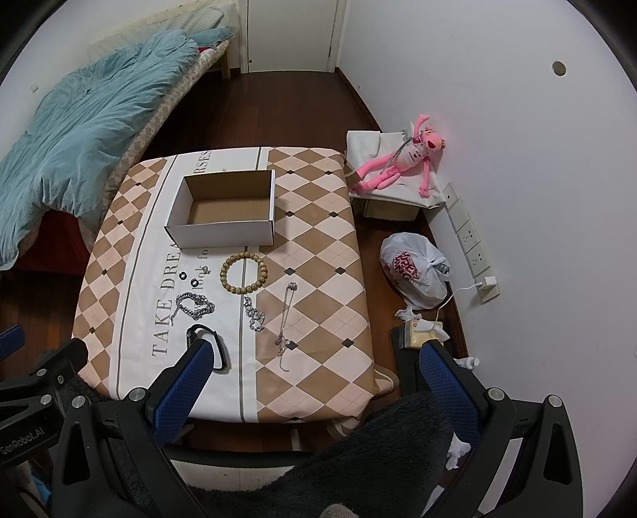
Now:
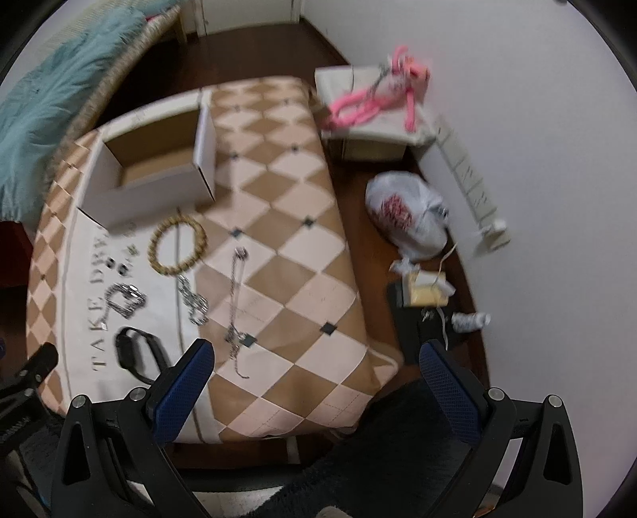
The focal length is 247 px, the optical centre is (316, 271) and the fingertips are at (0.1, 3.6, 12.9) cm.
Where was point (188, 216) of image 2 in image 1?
[254, 254]
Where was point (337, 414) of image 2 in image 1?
[348, 404]
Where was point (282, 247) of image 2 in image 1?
[321, 285]
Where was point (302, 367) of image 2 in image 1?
[327, 367]
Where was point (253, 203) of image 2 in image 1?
[302, 251]
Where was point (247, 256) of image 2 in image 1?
[296, 288]
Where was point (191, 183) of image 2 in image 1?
[261, 230]
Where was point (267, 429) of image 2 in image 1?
[296, 410]
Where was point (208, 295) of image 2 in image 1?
[266, 311]
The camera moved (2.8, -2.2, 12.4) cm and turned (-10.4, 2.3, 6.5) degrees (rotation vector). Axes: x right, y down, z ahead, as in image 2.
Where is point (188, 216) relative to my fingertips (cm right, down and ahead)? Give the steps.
Match in image 1: (254, 254)
Lens distortion: too large to triangulate
Depth ≈ 26.9 cm
Right of the camera ≈ -15.8 cm
Down from the camera ≈ -6.8 cm
From the fingertips = (right, down, depth) - fingertips = (-15.8, -6.8, 26.9) - (0.1, 3.6, 12.9) = (-15.9, -10.4, 14.0) cm
Is that point where the fingertips would close? no
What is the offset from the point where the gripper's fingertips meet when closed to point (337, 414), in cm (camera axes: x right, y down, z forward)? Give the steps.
Match in image 1: (348, 404)
Lens distortion: noticeable, but triangulation still works here
With the camera's turn undone = (348, 404) rotated by (10.4, -2.3, -6.5) degrees = (347, 347)
Disparity in y = 347 - 414 = -67 px
Pixels from centre = 347 - 271 = 76 px
Depth = (focal length * move down - pixels from centre * move ahead) / disparity = (247 * (-2.2) - 76 * 12.4) / (-67) = (-543.4 - 942.4) / (-67) = -1485.8 / (-67) = 22.2 cm
Right of the camera ≈ 2.2 cm
Down from the camera ≈ 14.7 cm
From the fingertips = (right, down, depth) - fingertips = (2.2, 14.7, 22.2) - (0.1, 3.6, 12.9) = (2.1, 11.1, 9.3) cm
Is that point where the fingertips would close? no
